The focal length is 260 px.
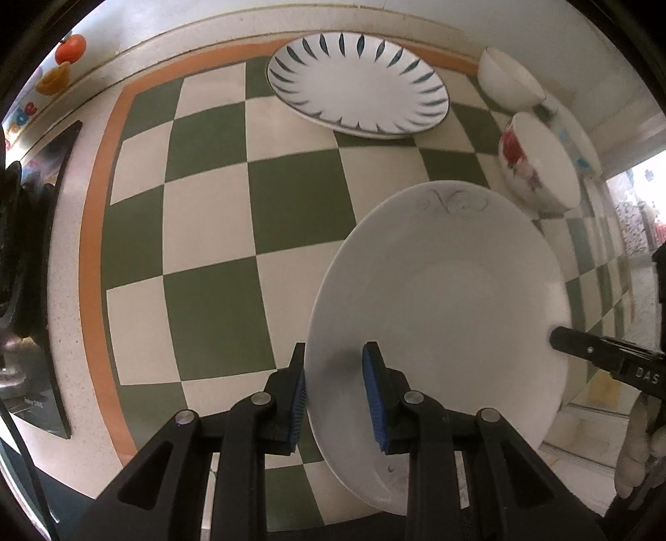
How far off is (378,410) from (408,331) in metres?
0.076

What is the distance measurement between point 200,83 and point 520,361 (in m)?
0.405

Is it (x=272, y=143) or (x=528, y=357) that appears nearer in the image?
(x=528, y=357)

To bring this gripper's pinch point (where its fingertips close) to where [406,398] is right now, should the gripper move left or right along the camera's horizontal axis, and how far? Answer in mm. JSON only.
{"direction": "right", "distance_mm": 24}

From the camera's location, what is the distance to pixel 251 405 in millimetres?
72

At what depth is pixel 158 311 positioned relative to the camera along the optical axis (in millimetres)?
160

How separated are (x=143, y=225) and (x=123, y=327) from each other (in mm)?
86

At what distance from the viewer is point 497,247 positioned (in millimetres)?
151

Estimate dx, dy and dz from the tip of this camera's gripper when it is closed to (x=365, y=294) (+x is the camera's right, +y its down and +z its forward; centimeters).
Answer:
(1.6, -2.7, 0.3)

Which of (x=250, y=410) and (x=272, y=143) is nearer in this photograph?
(x=250, y=410)

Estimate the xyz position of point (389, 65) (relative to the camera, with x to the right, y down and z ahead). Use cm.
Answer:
(6.5, -25.6, 21.9)

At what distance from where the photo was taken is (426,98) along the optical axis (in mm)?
214

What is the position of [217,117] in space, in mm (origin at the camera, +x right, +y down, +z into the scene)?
(-111, -153, 186)

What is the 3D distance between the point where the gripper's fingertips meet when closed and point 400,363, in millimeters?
44

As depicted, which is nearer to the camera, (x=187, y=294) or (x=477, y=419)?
(x=477, y=419)

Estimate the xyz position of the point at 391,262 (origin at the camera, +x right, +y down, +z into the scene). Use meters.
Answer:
(0.031, -0.010, 0.138)

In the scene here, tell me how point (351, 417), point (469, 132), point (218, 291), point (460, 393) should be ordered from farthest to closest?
point (469, 132) → point (218, 291) → point (460, 393) → point (351, 417)

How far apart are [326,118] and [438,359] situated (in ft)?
0.708

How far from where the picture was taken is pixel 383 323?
0.141 metres

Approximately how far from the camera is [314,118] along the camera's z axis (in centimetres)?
18.3

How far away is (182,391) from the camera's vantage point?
0.155 meters

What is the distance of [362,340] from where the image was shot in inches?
5.29

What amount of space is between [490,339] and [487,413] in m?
0.110

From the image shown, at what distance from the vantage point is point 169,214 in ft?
0.559

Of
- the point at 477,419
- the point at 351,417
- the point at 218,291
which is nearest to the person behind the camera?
the point at 477,419

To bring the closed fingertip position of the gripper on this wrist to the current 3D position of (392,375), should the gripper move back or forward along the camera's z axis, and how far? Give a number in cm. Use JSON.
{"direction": "back", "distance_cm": 3.7}

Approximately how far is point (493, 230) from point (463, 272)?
36mm
